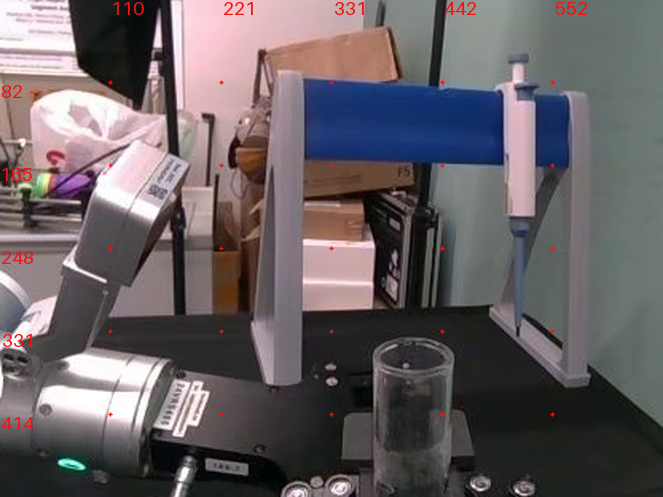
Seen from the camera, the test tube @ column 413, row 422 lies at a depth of 146 millimeters.
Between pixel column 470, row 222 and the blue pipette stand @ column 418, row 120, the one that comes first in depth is the blue pipette stand @ column 418, row 120.
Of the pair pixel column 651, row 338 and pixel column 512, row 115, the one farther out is pixel column 651, row 338.
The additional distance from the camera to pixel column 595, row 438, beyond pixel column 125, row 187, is 296 millimeters.
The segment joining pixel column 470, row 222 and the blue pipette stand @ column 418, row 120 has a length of 1091 millimeters.
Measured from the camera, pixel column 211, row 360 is 626 millimeters away.
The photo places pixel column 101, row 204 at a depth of 222 millimeters.
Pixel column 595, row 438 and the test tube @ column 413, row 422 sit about 442 millimeters from each other.
